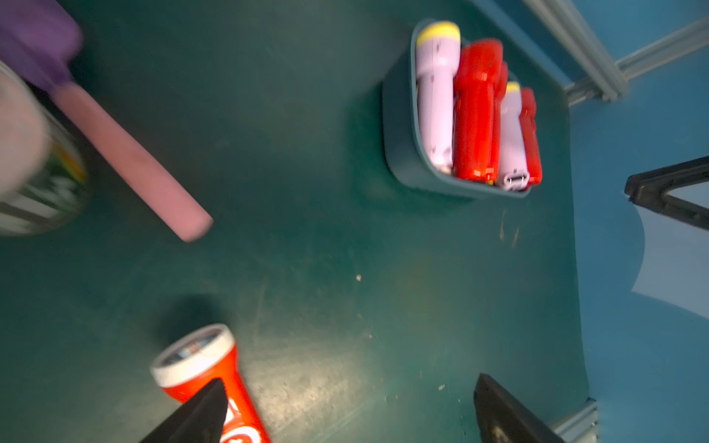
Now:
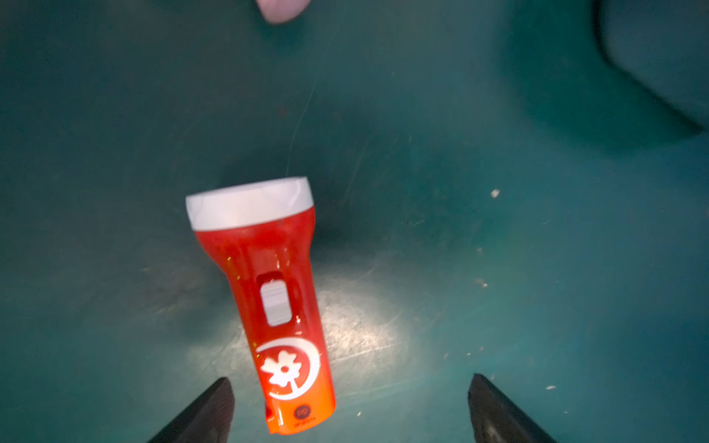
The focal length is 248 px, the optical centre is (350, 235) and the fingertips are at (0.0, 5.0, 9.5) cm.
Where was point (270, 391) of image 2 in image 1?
out of view
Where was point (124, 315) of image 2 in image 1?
out of view
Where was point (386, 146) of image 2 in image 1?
[278, 277]
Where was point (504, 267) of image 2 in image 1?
[380, 319]
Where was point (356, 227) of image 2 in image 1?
[269, 332]
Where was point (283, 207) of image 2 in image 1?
[215, 355]
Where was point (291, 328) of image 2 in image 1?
[236, 421]
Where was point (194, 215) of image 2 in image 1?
[160, 378]
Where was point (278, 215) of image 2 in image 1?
[213, 361]
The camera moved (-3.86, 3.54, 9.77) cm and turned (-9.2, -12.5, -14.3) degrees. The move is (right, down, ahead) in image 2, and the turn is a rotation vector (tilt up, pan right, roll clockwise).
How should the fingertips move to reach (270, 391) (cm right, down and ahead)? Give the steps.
In image 1: out of view, so can't triangulate
Depth by eye ≈ 10.7 cm
Right of the camera ≈ -3.5 cm
Down from the camera ≈ 6.3 cm
Offset = (right, down, depth) − fingertips = (-3.5, 6.3, 10.7) − (0.0, 5.0, 9.5) = (-3.5, 1.3, 1.2) cm
Between the fingers? maybe
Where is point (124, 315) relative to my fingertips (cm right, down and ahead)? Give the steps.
In image 1: out of view, so can't triangulate
Depth by eye ≈ 11.8 cm
Right of the camera ≈ -10.8 cm
Down from the camera ≈ 3.5 cm
Offset = (right, down, depth) − fingertips = (-10.8, 3.5, 11.8) − (0.0, 5.0, 9.5) = (-10.8, -1.5, 2.3) cm
Between the fingers? no
